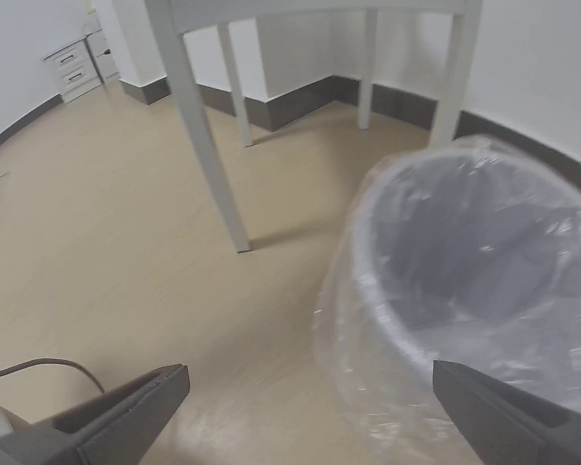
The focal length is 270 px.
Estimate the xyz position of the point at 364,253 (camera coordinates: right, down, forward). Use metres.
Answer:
(0.044, 0.013, 0.155)

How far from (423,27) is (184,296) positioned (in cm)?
80.4

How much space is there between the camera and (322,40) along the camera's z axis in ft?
2.271

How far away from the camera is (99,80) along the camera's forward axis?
1872 millimetres

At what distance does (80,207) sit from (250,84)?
0.610 m

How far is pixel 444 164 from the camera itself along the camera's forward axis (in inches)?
8.96

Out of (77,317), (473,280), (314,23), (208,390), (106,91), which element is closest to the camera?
(473,280)

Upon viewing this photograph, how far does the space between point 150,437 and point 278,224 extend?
1.498 ft

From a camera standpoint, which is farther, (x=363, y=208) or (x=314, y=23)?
(x=314, y=23)

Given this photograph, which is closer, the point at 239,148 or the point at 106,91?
the point at 239,148

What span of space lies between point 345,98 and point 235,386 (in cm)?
86.2

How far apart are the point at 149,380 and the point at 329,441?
0.296 meters

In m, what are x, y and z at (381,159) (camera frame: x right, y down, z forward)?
(0.223, -0.178, 0.619)

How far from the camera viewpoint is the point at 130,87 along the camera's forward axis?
4.007 ft

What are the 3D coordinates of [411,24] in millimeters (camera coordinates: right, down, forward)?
(299, -528, 527)

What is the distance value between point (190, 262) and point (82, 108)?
1.859m

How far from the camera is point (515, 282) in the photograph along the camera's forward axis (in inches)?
9.19

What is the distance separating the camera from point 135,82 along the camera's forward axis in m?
1.121

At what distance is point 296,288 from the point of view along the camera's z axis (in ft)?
1.367

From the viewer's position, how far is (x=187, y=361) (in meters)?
0.359

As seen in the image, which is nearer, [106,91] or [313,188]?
[313,188]

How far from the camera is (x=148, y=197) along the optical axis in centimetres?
63.3

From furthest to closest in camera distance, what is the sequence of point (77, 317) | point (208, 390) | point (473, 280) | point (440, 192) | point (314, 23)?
point (314, 23) → point (77, 317) → point (208, 390) → point (473, 280) → point (440, 192)
